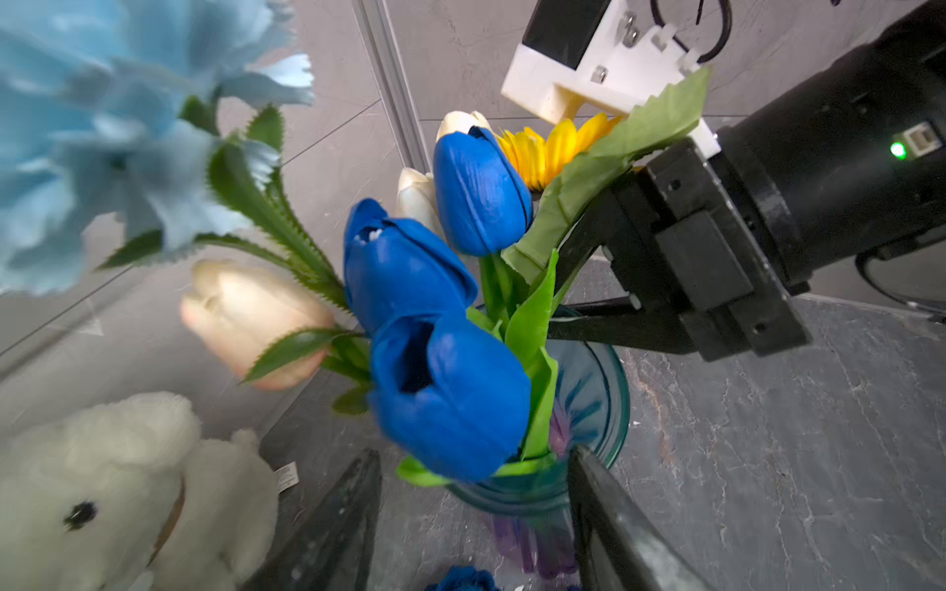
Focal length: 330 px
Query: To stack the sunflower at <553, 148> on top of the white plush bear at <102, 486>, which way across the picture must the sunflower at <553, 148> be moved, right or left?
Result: left
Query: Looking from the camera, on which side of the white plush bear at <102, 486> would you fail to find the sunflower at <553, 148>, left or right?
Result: left
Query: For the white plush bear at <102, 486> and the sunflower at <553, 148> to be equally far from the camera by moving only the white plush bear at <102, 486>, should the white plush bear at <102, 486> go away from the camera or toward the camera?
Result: toward the camera
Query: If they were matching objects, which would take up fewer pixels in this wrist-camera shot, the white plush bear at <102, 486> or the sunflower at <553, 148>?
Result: the white plush bear
